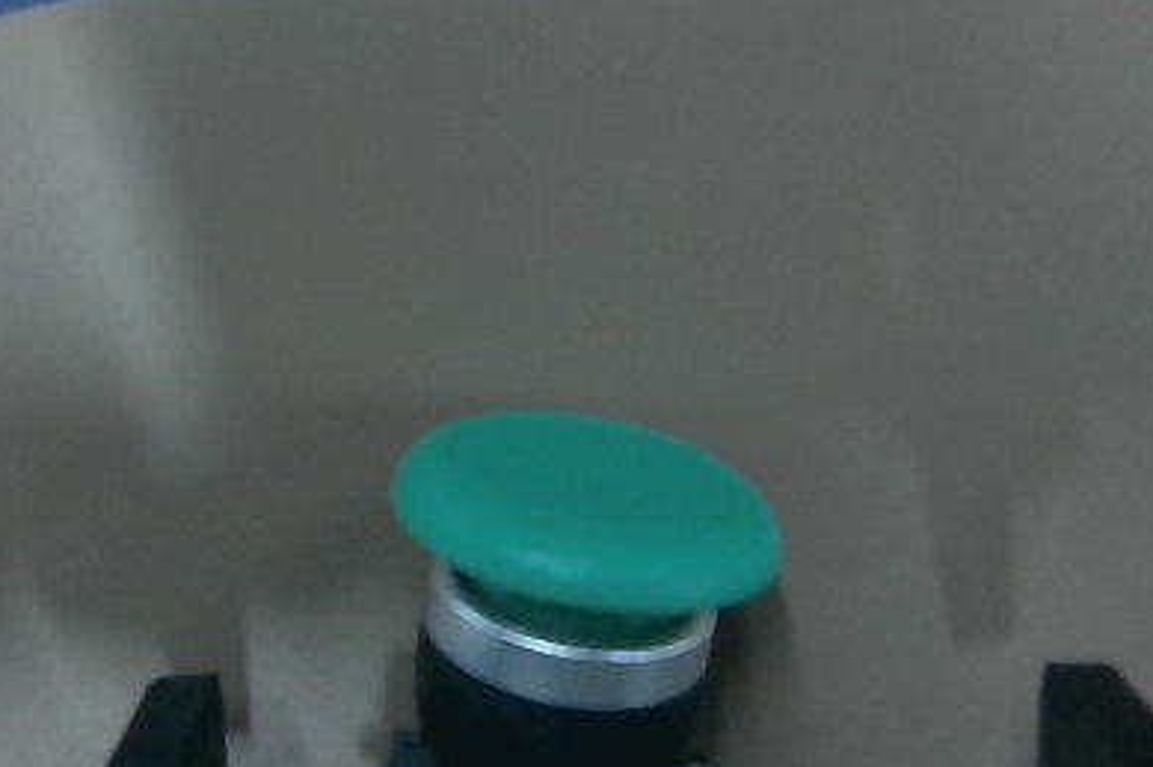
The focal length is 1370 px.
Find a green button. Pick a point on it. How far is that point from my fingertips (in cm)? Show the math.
Where the fingertips would meet: pixel (621, 705), depth ≈ 16.0 cm
Green button: pixel (570, 510), depth ≈ 12.9 cm
Forward = object depth − fingertip depth = 12.9 − 16.0 = -3.1 cm
Right of the fingertips ≈ -0.7 cm
Down from the fingertips ≈ -2.9 cm
Distance = √(forward² + right² + down²) = √((-3.1)² + (-0.7)² + (-2.9)²) = 4.3 cm
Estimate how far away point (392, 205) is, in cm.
15.4
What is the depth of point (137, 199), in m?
0.152
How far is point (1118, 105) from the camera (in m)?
0.157
